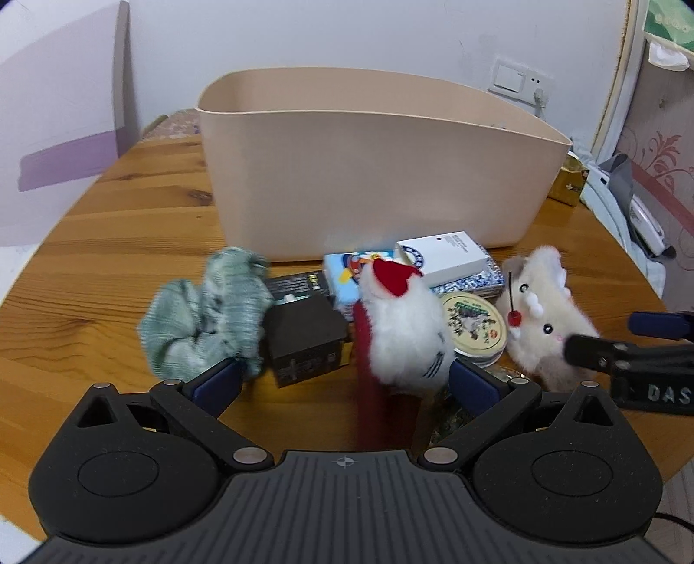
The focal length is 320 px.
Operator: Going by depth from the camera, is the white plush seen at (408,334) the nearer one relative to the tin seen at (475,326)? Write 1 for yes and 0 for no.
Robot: 1
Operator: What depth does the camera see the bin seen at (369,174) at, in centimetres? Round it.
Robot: 18 centimetres
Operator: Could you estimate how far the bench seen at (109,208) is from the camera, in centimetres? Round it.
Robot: 28 centimetres
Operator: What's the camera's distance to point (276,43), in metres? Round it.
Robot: 0.49 metres
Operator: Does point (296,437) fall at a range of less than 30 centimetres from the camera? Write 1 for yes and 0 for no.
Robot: 1
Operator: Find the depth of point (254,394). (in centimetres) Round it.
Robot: 16 centimetres
